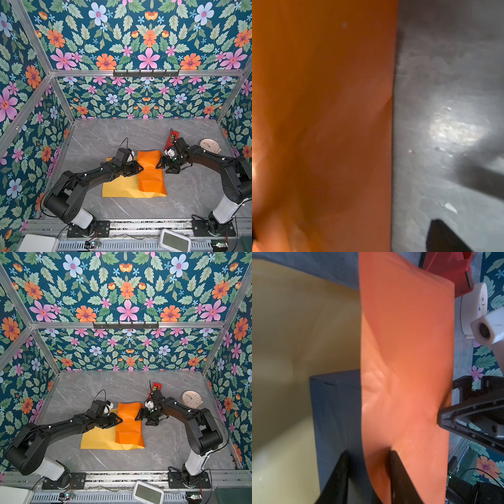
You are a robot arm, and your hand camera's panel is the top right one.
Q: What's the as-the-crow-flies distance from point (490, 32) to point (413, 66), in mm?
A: about 30 millimeters
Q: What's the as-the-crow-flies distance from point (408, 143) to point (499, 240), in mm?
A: about 58 millimeters
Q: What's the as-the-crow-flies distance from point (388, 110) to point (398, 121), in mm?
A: about 9 millimeters
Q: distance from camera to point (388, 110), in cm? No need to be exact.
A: about 11 centimeters
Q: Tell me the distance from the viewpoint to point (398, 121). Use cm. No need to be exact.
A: about 12 centimeters
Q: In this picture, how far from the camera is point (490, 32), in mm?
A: about 82 millimeters
